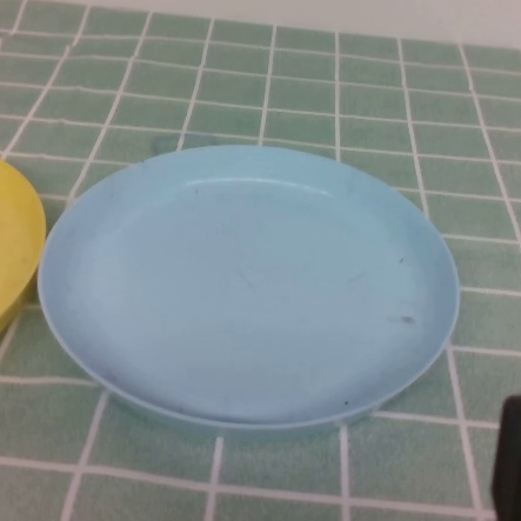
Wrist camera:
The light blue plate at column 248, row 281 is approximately 19 centimeters in width.
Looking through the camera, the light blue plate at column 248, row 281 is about 34 centimeters away.
